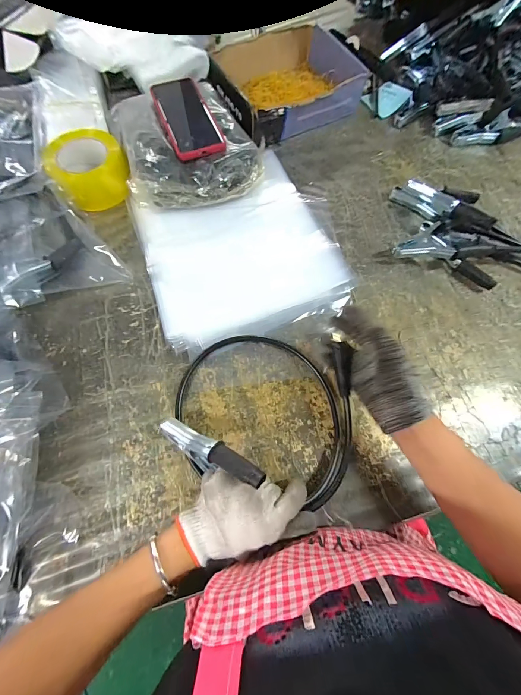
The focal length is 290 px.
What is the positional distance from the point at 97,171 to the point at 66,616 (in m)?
0.550

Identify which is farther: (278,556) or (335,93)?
(335,93)

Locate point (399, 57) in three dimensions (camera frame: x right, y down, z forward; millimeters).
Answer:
(295, -613, 609)

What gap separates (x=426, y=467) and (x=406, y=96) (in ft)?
2.342

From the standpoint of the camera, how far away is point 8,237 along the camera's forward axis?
377mm

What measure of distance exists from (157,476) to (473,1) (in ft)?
3.256

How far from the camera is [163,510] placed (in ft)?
1.131

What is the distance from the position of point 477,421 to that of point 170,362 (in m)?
0.427

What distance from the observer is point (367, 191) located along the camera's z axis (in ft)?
1.705

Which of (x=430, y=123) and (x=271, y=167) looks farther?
(x=430, y=123)

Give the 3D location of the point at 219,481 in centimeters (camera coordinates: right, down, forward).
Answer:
(-4.4, 14.3, 30.7)

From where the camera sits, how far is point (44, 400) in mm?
363

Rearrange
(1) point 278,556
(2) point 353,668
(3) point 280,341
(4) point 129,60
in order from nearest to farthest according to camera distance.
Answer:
(2) point 353,668 < (1) point 278,556 < (3) point 280,341 < (4) point 129,60

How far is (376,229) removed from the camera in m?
0.495

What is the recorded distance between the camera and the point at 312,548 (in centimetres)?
27.3

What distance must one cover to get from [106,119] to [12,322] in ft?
1.324

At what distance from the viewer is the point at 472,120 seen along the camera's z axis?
55.6 centimetres

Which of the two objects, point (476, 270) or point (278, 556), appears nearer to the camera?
point (278, 556)

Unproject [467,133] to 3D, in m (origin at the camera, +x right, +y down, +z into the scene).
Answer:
(0.401, -0.414, 0.556)

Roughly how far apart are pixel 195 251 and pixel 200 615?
43.9 centimetres

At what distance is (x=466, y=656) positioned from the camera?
0.523ft

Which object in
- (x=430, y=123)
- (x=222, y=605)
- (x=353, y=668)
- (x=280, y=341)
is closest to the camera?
(x=353, y=668)

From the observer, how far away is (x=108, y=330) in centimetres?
41.5
